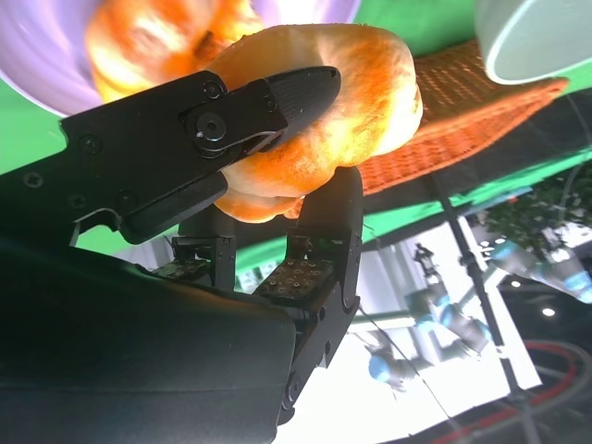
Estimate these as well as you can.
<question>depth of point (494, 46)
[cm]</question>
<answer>18 centimetres</answer>
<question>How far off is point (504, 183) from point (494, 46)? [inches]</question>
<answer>41 inches</answer>
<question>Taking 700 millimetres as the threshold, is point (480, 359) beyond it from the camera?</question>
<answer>Yes</answer>
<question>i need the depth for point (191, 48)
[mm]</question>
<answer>185 millimetres</answer>
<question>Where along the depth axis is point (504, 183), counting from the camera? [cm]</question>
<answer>108 centimetres</answer>
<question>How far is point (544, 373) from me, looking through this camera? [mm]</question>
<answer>4296 millimetres</answer>
